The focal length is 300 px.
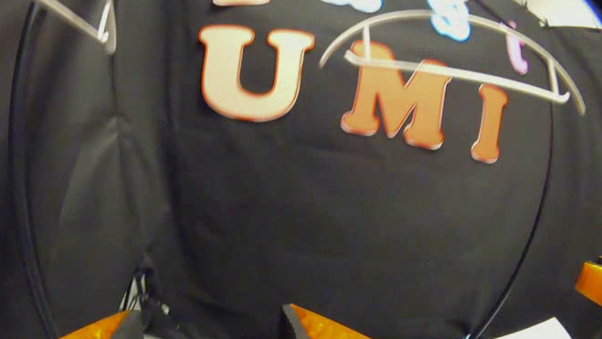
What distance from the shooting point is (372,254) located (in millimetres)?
919

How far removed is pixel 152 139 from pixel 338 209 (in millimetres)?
645

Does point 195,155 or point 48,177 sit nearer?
point 48,177

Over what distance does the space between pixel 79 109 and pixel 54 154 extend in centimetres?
16.7

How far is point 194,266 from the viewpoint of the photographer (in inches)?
36.88

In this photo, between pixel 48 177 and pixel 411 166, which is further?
pixel 411 166

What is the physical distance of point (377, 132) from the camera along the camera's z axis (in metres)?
0.85

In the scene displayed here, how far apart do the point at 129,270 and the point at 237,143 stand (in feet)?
2.06

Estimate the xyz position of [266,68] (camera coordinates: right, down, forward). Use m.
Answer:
(-0.085, -0.333, 0.798)

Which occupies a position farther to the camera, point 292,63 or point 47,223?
point 292,63

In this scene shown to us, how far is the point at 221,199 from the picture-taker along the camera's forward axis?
0.89 m

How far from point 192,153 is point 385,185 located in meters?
0.62

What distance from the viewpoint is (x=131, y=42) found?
2.376ft

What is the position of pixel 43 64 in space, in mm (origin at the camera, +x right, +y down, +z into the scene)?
(-555, -294, 429)

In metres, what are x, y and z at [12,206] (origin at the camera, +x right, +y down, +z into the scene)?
(-0.555, 0.080, 0.358)

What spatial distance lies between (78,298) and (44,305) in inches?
5.99

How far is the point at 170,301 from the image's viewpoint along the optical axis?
0.96 meters

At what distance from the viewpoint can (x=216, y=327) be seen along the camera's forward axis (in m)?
0.97

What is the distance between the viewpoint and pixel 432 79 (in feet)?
2.68

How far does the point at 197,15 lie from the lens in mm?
762

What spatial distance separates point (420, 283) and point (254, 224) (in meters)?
0.65
